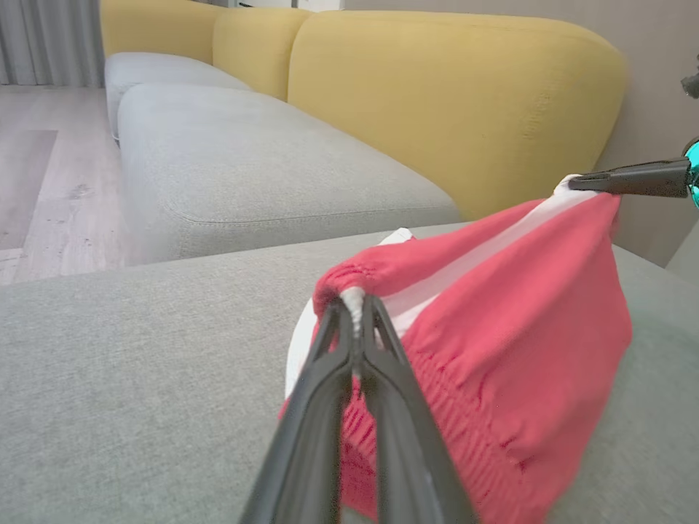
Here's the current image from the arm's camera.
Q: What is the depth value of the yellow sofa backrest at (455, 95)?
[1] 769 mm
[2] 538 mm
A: [1]
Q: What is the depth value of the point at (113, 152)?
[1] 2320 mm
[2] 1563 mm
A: [2]
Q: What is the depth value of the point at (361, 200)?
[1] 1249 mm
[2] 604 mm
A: [2]
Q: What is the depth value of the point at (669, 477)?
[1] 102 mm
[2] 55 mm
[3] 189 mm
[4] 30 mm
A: [3]
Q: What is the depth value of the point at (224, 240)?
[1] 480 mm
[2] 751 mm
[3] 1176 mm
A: [1]
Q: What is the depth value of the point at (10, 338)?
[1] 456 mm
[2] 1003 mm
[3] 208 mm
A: [3]
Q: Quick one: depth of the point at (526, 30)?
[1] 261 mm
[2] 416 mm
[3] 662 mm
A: [3]
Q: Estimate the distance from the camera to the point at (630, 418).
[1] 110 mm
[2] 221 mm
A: [2]
